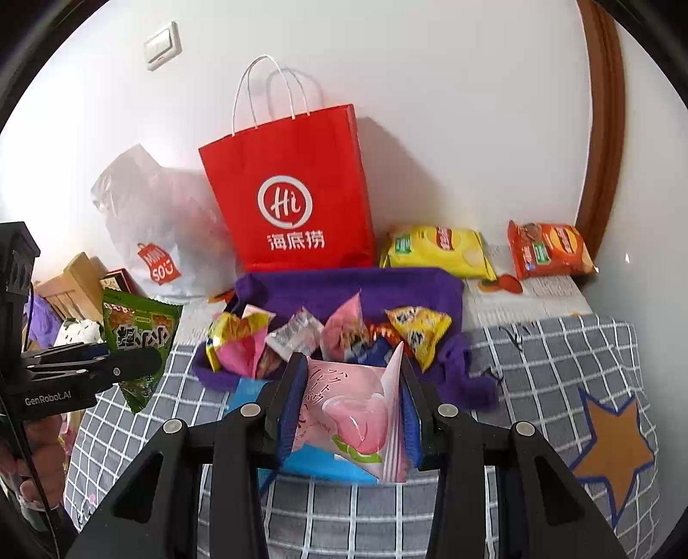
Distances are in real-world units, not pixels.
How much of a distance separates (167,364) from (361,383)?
0.390 metres

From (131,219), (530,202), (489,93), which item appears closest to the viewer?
(489,93)

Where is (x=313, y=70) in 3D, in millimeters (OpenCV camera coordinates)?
(-53, -338, 297)

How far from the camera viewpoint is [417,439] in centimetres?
6.9

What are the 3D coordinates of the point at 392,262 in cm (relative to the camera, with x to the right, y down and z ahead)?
(6.9, -4.6, 41.3)

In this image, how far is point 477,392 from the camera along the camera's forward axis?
0.239 metres

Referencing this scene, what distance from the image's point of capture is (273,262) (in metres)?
0.436

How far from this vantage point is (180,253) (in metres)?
0.382

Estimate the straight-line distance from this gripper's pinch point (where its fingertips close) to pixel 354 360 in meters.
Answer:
0.146

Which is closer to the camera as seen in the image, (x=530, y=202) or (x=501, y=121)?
(x=501, y=121)

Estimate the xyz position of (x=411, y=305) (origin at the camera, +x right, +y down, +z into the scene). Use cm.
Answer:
(9.0, 1.9, 37.1)

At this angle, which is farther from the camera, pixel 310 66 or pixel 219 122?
pixel 219 122

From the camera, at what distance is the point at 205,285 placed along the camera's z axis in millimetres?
444

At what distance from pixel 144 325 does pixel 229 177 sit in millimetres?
273

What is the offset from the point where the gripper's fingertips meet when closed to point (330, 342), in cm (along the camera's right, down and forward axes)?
(-2.0, 1.7, 15.4)

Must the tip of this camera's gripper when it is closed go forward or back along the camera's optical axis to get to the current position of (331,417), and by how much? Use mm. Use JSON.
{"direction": "back", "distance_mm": 32}

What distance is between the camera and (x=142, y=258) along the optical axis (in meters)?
0.395

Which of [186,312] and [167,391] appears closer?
[167,391]

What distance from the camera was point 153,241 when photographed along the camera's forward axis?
358 mm

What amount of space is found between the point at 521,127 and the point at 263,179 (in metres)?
0.432

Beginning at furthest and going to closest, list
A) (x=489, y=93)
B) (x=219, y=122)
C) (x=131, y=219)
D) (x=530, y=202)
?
(x=530, y=202)
(x=219, y=122)
(x=131, y=219)
(x=489, y=93)

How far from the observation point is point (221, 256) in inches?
17.29

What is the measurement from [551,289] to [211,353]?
530 mm

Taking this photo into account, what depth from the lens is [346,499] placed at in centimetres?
19.6

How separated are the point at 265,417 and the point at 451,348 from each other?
0.788 ft

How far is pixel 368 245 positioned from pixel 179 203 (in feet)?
1.074

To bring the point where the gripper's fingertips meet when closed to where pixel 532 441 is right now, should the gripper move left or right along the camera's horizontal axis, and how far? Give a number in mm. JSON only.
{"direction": "right", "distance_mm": 53}
